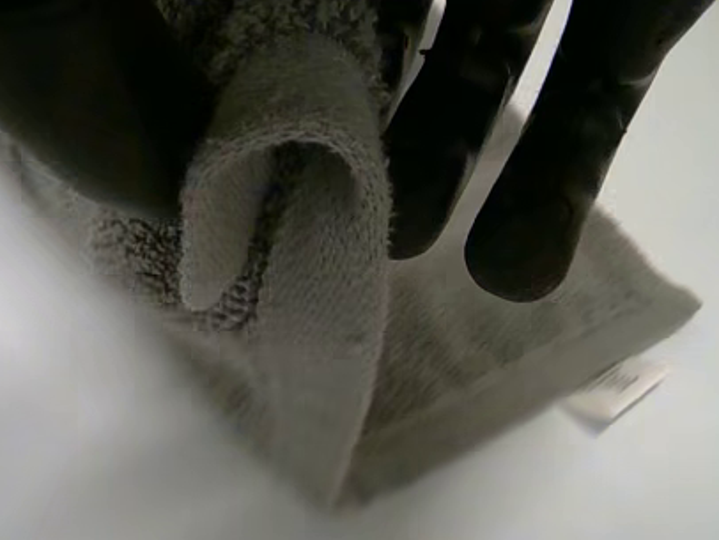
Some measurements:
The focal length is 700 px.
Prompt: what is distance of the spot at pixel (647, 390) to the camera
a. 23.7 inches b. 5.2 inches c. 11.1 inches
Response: c

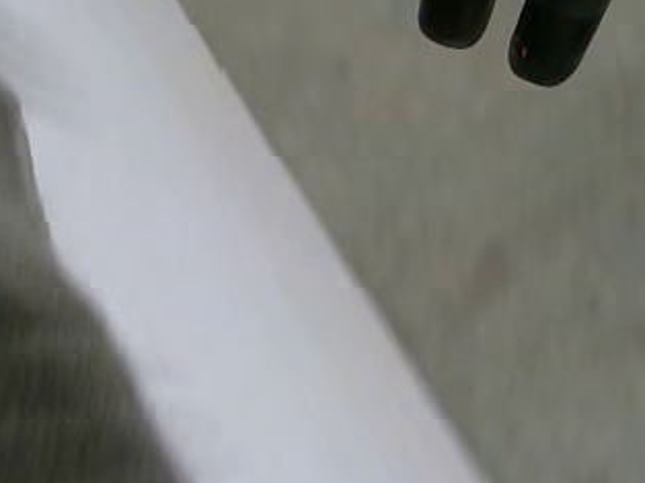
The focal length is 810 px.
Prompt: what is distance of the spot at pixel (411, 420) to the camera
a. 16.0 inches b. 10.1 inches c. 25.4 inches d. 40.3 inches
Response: c

